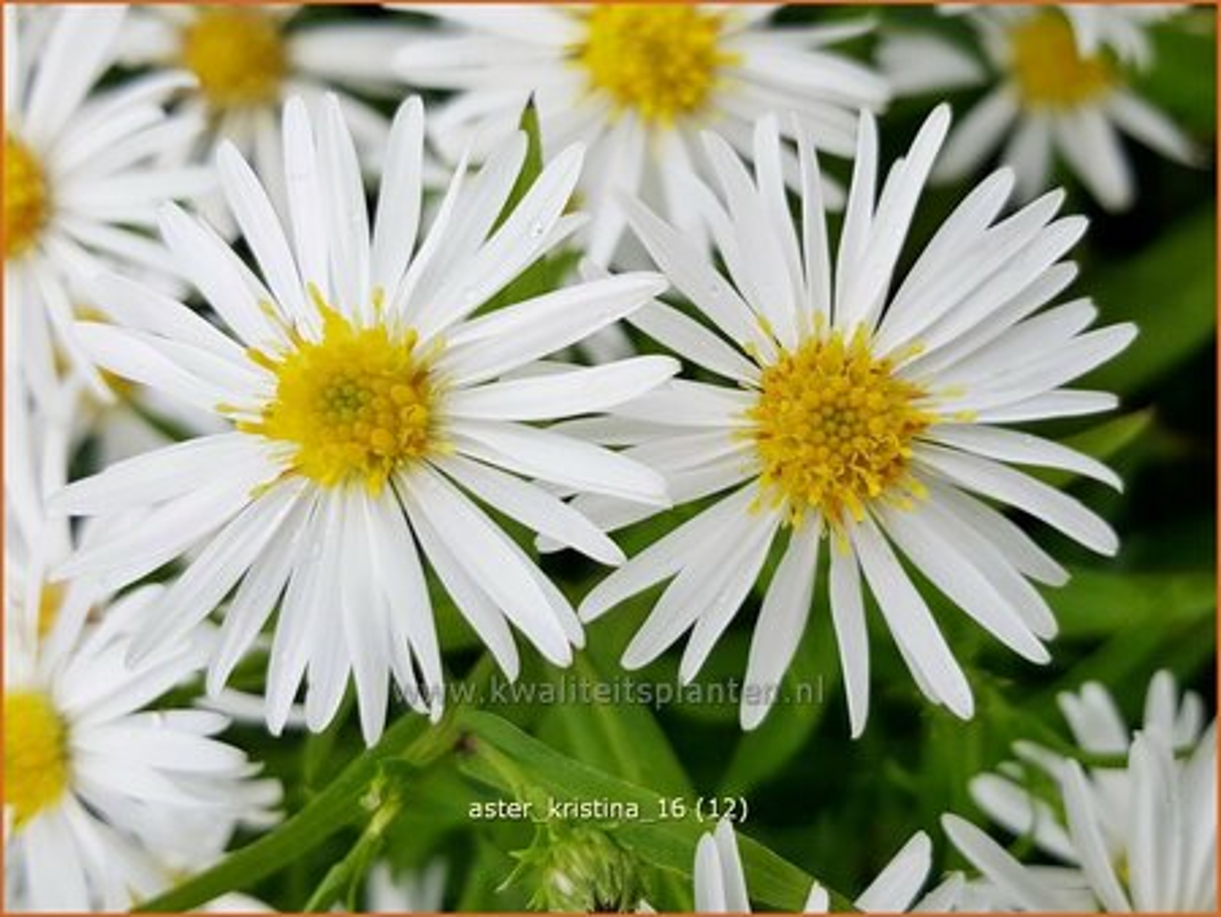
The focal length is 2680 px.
**Estimate the camera's range to the white daisy-like bloom @ (367, 419). Use centimeters. Answer in a sentence.**
That's 14.8 cm.

**Give me the range from the camera to the yellow disc floret @ (834, 427). Use centimeters. Answer in a sentence.**
That's 14.8 cm.

**From the camera's point of view, which is nearer: point (953, 766) or the white petal @ (563, 392)? Tell me briefly.**
Closer: the white petal @ (563, 392)

**Measure the white daisy-like bloom @ (367, 419) to the yellow disc floret @ (834, 427), straight line. Use centimeters. Tell me briefly.**
Roughly 2.6 cm.

**What's the range from the camera to point (107, 769) in centimeters? Answer in a sentence.**
I'd say 17.2 cm.

**Farther one, point (329, 508) or point (297, 63)? Answer in a sentence.**
The farther one is point (297, 63).

**What is the true 3D distance from the white petal @ (563, 392) to point (953, 766) in centimeters? Tell me briefly.**
4.4 cm or so.

**Not the pixel distance, the real one: how far is point (297, 63) from point (329, 508) in centimeters? Tell me briefly.**
Estimated: 7.4 cm.

